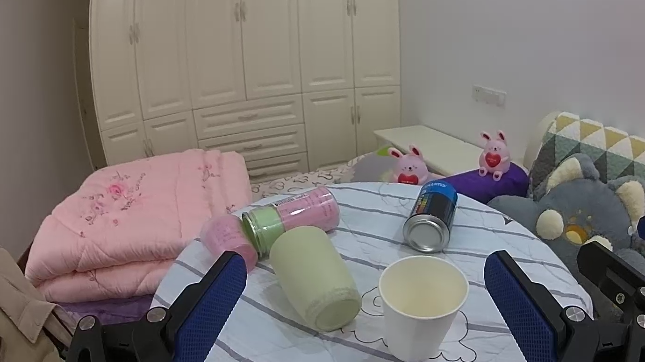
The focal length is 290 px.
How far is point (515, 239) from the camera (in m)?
0.388
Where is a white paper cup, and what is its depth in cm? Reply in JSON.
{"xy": [422, 289], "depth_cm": 25.9}
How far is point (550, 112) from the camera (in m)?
1.058
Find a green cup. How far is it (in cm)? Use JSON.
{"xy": [316, 281], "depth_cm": 25.9}
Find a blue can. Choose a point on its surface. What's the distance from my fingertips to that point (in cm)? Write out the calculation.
Where the fingertips would meet: at (362, 246), depth ≈ 13.1 cm
Blue can: at (428, 224), depth ≈ 36.2 cm
Ahead = object depth - fingertip depth = 36.2 - 13.1 = 23.1 cm
Right of the fingertips ≈ 8.4 cm
Down from the fingertips ≈ 3.5 cm
Distance = sqrt(ahead^2 + right^2 + down^2) = sqrt(23.1^2 + 8.4^2 + 3.5^2) = 24.8 cm
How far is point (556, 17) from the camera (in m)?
0.890
